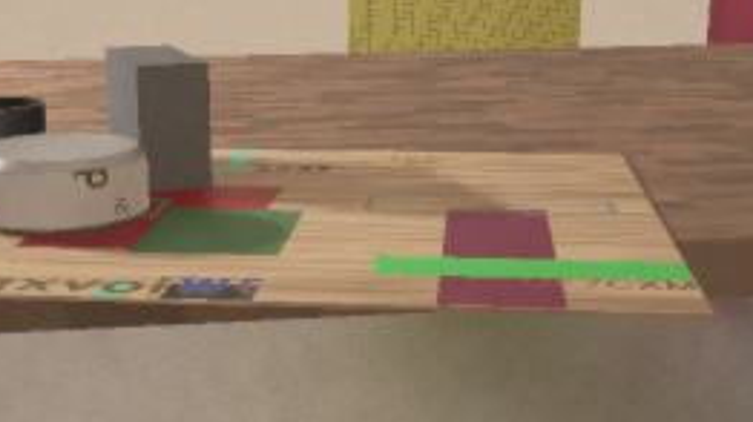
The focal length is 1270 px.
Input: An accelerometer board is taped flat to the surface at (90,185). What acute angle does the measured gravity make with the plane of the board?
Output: 1°
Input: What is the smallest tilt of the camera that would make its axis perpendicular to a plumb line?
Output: 13°
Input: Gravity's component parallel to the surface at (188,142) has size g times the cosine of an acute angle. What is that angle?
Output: 0°
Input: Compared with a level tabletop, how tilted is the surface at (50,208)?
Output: 90°
